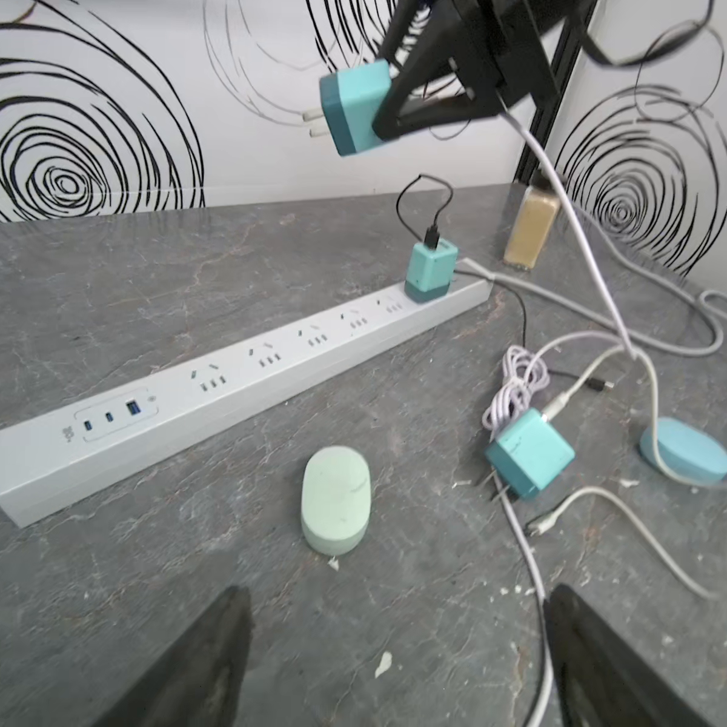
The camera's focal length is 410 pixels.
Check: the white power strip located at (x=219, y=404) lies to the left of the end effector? Yes.
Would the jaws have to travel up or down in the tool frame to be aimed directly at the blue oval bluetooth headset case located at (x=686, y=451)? Down.
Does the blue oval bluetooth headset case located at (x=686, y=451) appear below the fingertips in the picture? No.
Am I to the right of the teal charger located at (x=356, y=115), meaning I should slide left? Yes.
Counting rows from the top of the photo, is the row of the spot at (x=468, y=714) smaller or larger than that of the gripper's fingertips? Larger.
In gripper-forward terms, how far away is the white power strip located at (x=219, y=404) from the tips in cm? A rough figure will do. 17 cm.
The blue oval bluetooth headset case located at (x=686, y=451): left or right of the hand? Right.
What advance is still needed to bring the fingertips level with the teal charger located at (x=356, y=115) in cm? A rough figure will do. 24 cm.
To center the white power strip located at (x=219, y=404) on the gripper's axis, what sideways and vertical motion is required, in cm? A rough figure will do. Left: 12 cm, down: 5 cm.
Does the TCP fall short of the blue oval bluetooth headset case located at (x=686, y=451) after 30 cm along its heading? No.
